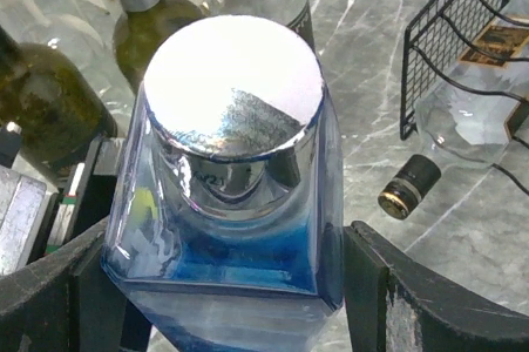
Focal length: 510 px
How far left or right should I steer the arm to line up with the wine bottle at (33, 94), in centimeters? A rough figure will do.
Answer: left by 15 cm
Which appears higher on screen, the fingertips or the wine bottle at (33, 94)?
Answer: the wine bottle at (33, 94)
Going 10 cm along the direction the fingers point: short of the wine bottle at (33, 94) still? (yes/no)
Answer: yes
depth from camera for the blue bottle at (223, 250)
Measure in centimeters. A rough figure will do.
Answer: 12 cm
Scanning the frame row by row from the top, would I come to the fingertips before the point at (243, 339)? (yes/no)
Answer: yes
